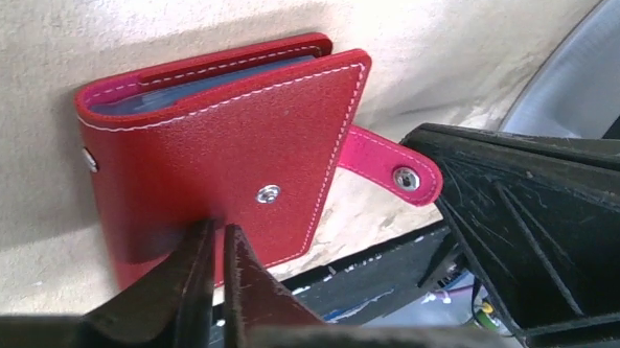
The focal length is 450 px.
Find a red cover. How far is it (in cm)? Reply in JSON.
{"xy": [250, 135], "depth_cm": 12.1}
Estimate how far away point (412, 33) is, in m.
0.157
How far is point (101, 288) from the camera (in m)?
0.163
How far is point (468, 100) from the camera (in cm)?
21.7
